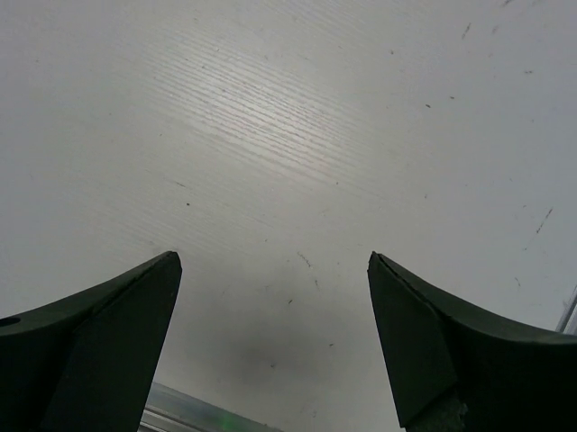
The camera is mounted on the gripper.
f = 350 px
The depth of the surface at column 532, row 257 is 304 mm.
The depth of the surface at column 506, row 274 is 303 mm.
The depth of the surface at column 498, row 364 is 58 mm.
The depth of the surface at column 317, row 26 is 277 mm.
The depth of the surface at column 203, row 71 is 273 mm.
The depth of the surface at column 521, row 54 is 291 mm.
